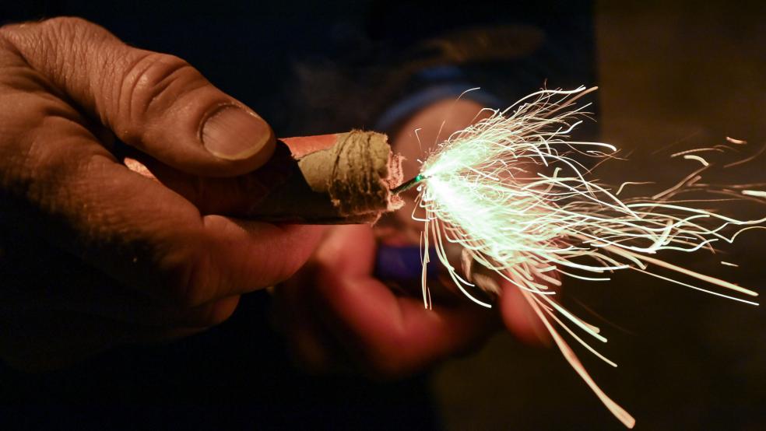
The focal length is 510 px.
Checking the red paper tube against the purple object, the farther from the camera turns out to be the purple object.
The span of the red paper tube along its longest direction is 8 cm.
